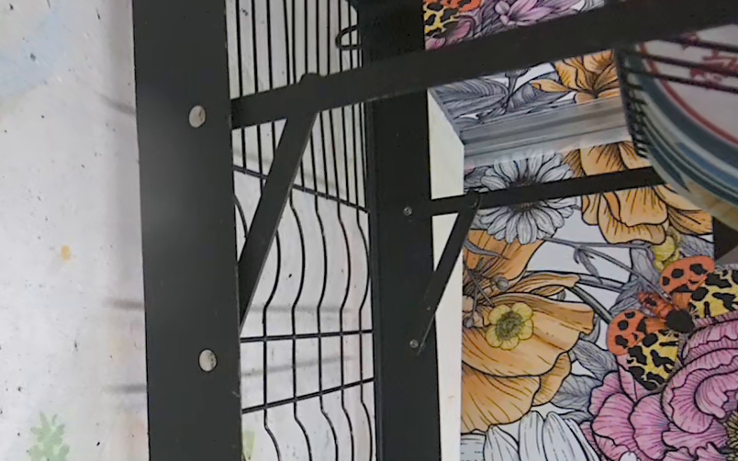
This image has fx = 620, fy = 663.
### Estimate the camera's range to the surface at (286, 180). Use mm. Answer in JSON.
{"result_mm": 249}

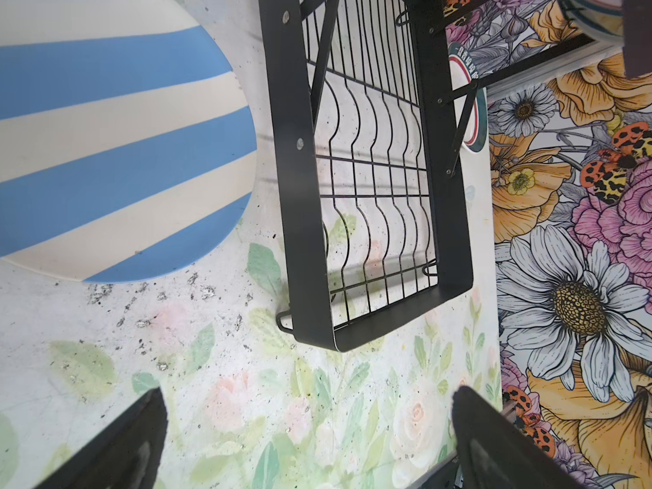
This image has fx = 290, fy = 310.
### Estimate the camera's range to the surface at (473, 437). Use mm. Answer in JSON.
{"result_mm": 89}

